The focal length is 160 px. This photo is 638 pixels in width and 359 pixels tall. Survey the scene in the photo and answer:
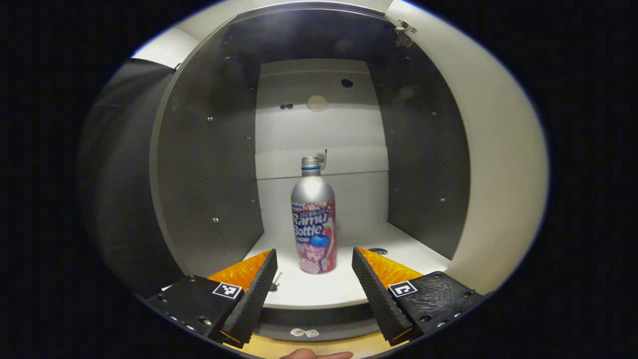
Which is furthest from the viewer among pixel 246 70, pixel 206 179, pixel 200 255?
pixel 246 70

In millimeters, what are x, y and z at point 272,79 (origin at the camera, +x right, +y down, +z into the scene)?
(-140, -355, 381)

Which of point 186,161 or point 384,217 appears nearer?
point 186,161

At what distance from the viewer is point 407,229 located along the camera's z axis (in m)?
0.31

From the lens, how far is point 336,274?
0.20 meters

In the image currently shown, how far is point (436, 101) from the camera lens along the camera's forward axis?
175 mm

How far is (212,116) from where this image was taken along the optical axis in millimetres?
182

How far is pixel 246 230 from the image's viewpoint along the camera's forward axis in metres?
0.29

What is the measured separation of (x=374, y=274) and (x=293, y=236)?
0.31 metres

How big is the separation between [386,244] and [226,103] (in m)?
0.43

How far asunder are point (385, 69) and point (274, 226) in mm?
558

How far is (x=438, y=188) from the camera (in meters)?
0.21

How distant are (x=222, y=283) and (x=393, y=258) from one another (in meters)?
0.26

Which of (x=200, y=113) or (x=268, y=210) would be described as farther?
(x=268, y=210)

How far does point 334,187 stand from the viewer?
15.31 inches

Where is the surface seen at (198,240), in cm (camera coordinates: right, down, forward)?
(-14.5, 8.2, 14.0)

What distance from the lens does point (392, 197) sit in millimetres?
380

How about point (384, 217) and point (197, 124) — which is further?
point (384, 217)

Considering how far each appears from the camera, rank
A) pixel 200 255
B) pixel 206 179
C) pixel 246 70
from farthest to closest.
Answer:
pixel 246 70 > pixel 206 179 > pixel 200 255

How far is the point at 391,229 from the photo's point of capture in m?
0.35

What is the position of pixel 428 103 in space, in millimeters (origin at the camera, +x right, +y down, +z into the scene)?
(193, -154, 196)

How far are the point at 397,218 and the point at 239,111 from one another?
46.2cm

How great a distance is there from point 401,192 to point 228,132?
390 millimetres
